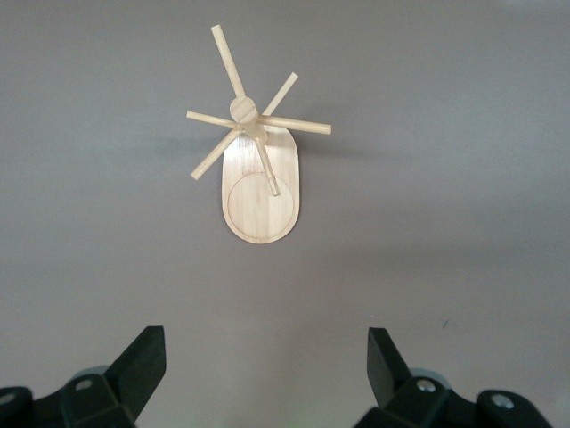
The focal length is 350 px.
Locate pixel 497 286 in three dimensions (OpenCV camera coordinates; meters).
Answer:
(0.402, 0.132, 0.657)

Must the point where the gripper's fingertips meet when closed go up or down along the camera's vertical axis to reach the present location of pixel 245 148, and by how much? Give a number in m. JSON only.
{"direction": "up", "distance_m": 0.183}

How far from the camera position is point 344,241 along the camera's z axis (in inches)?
25.20

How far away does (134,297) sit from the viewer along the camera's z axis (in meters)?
0.648

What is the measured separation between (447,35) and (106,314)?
31.54 inches

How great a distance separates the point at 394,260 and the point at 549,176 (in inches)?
12.74

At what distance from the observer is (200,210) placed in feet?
2.060

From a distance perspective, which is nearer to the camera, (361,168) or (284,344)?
(361,168)

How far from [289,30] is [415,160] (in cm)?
31.7

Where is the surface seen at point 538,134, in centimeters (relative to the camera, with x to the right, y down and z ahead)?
(45.5, -15.2, 62.1)

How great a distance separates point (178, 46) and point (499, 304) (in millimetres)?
757

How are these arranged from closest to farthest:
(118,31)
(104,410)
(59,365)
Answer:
(104,410) < (118,31) < (59,365)

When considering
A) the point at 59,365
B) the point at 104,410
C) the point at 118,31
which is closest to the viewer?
the point at 104,410

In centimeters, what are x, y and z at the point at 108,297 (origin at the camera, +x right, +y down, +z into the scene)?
(-33.8, 15.0, 64.6)

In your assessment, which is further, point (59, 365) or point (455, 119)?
point (59, 365)

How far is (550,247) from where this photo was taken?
649 millimetres

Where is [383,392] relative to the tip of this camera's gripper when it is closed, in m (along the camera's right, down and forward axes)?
(0.046, 0.002, -0.037)

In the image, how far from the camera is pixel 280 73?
598 mm

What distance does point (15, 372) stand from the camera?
66.2cm

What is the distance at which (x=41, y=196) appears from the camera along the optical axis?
0.617m

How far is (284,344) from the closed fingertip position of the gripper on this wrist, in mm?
535

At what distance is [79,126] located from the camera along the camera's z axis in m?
0.603

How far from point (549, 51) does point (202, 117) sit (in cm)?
61.4

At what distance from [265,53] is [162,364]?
0.561 meters

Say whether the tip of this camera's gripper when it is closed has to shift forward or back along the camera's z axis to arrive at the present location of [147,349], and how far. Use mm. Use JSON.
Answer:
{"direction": "back", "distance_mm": 33}

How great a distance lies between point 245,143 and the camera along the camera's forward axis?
0.600 metres

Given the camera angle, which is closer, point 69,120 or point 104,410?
point 104,410
